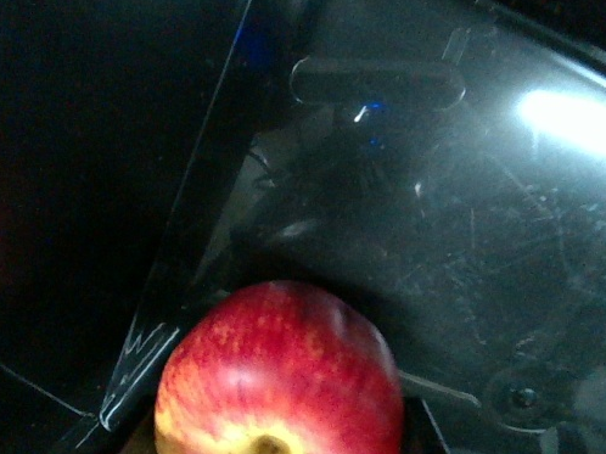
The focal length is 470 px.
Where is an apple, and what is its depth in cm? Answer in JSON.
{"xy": [278, 405], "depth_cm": 11.7}
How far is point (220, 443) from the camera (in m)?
0.12
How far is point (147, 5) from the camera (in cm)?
9.9
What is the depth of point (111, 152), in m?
0.12
